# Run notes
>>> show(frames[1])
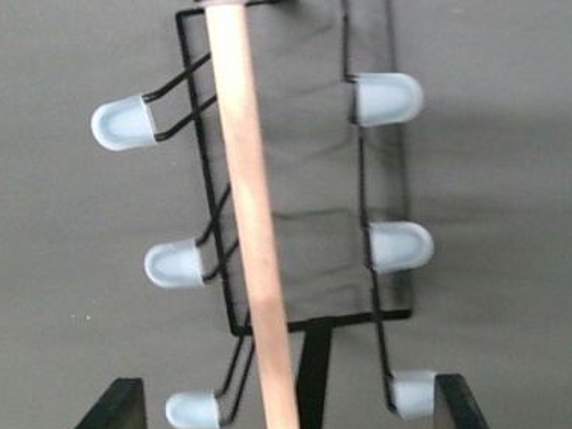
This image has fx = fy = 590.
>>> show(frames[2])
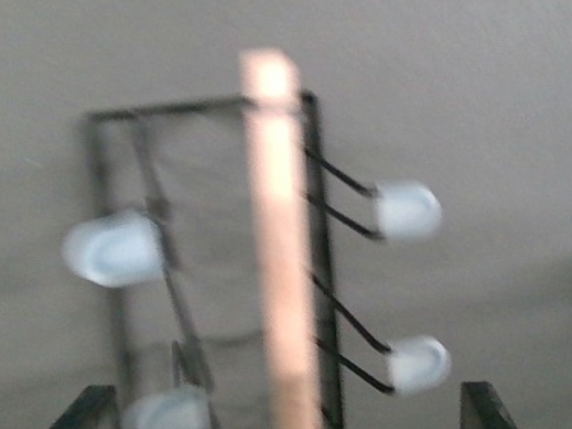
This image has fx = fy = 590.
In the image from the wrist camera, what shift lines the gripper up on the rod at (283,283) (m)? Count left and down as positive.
+0.007, -0.024
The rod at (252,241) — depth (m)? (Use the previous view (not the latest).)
0.225
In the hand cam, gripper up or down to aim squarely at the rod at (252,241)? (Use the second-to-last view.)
up
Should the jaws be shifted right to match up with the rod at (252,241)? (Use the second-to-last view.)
No
